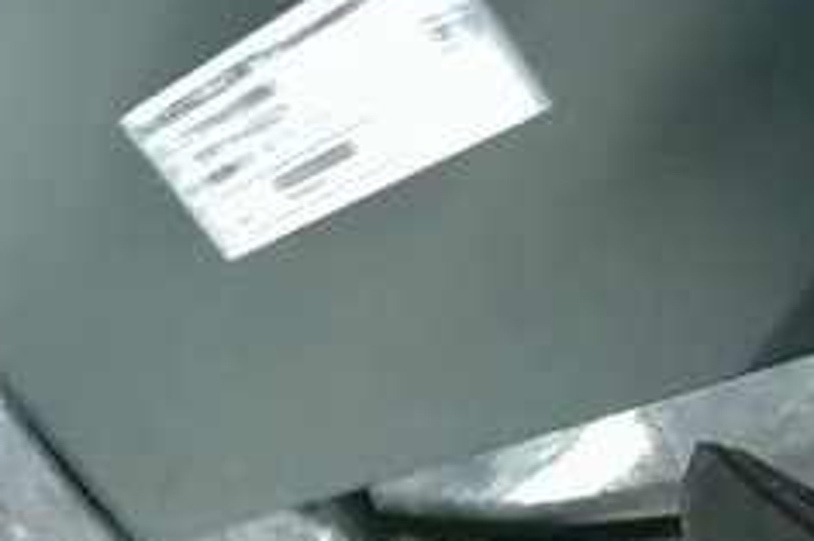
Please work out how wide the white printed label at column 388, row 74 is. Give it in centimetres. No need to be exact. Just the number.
2
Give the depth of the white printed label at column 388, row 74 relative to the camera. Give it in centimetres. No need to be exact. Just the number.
14
